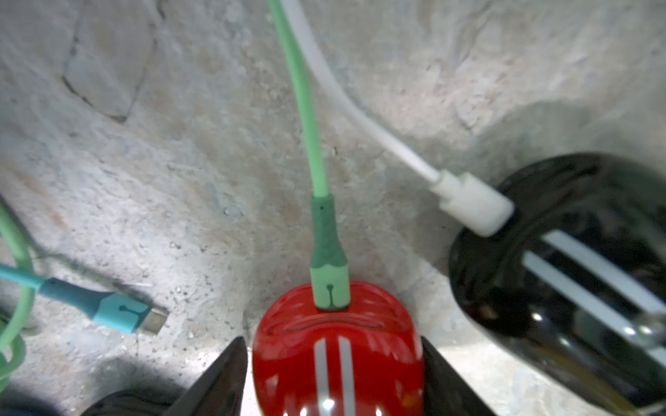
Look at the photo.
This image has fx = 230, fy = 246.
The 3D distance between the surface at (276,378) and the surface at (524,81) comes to 0.106 m.
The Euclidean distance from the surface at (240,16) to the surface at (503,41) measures 0.071 m.
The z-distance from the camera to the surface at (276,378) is 0.067 m.
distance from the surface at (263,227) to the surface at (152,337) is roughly 0.074 m
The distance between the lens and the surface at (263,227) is 0.083 m.
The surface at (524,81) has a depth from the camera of 0.066 m.
